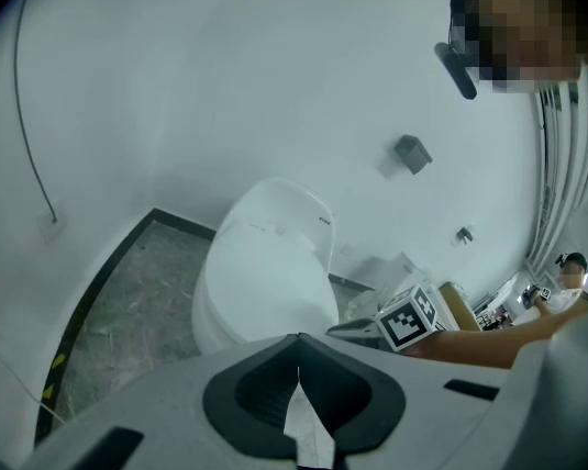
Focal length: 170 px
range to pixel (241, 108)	62 centimetres
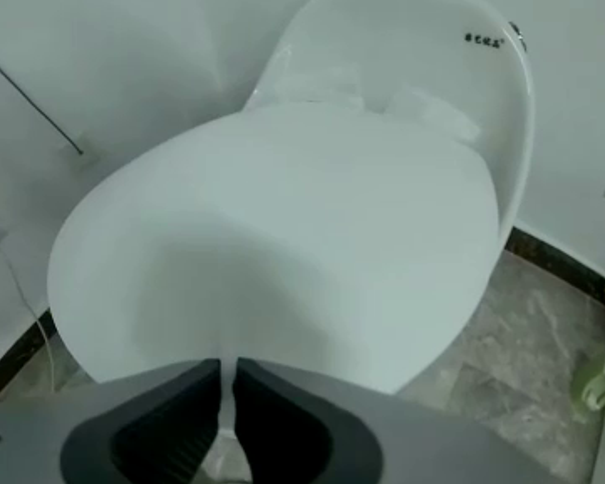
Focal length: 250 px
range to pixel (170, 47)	61 centimetres
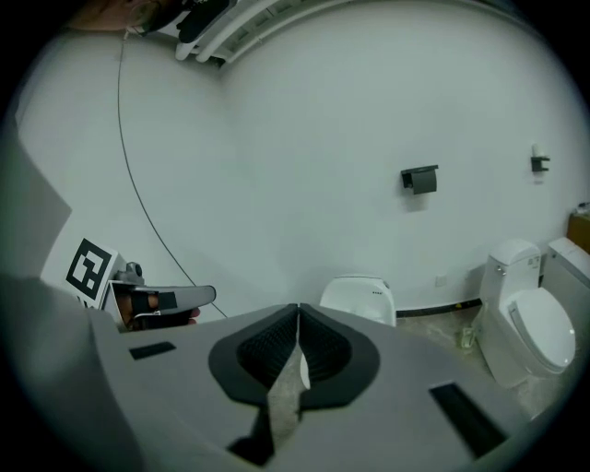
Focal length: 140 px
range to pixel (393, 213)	72 centimetres
